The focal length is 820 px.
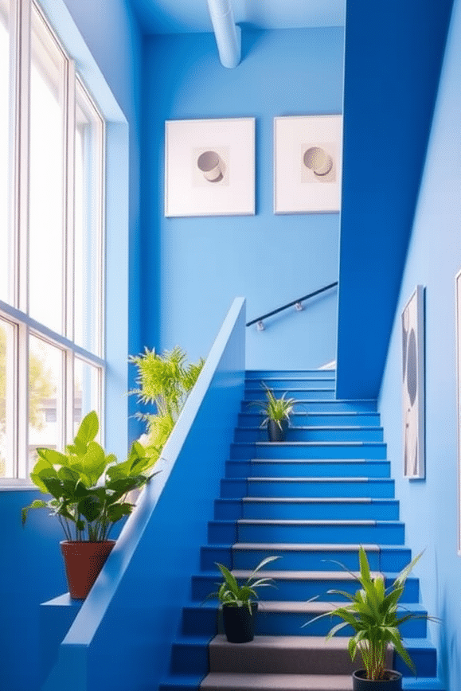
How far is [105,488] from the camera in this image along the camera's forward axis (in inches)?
113

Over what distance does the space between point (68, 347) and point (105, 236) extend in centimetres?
178

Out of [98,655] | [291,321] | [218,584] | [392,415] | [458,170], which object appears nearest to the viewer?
[98,655]

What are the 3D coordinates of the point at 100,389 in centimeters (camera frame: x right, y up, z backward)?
(-114, -40, -722)

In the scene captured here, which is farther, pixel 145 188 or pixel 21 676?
pixel 145 188

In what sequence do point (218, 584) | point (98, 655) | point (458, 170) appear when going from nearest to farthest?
point (98, 655)
point (458, 170)
point (218, 584)

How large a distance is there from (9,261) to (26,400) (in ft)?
2.57

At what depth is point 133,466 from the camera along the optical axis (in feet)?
9.50

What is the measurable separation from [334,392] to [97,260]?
2.43 m

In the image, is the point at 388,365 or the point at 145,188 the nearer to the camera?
the point at 388,365

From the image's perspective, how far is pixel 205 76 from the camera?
27.1 ft

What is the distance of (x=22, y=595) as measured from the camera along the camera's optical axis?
12.0 feet

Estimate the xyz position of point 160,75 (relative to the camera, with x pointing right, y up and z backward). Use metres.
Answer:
(-0.67, 2.58, -8.28)

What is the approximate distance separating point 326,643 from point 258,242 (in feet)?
16.8

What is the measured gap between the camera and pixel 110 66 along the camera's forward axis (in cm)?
701

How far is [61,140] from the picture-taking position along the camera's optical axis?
6.24 meters

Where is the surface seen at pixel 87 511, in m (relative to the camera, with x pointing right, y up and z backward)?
(-0.50, -0.59, -2.86)

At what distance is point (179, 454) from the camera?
3.78 meters

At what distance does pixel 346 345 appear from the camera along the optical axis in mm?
5632

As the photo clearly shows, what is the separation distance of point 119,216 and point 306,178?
6.00ft

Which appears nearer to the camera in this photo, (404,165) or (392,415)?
(404,165)

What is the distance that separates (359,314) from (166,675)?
2.80m

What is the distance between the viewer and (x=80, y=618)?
8.27 feet
